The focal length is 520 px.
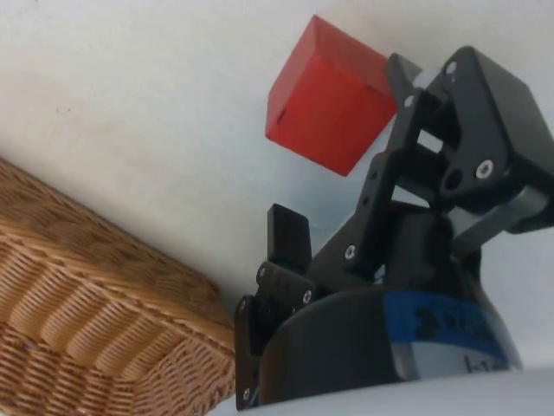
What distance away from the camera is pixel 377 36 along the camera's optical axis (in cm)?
27.9

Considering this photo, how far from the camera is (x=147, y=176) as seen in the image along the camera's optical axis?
337mm

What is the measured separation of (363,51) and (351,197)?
10.3cm

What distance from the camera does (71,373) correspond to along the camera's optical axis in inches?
16.99

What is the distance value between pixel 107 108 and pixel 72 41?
41 millimetres

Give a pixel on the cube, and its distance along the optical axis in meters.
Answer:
[325, 104], 0.248 meters

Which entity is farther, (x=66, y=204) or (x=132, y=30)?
(x=66, y=204)

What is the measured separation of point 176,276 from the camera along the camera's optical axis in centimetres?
36.5

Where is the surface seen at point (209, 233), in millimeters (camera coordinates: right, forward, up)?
(-49, 367, -11)

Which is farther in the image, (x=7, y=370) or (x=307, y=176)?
(x=7, y=370)

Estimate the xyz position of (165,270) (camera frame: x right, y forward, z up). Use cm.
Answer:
(-7.8, 36.3, -3.7)

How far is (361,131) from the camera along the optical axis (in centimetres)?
25.8

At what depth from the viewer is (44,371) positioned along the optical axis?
42.1 cm

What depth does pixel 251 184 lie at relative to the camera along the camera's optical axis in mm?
340

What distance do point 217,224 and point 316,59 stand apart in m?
0.159

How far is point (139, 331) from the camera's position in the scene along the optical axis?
0.408 meters

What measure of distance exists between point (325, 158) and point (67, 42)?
15.1cm

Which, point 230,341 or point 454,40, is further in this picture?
point 230,341
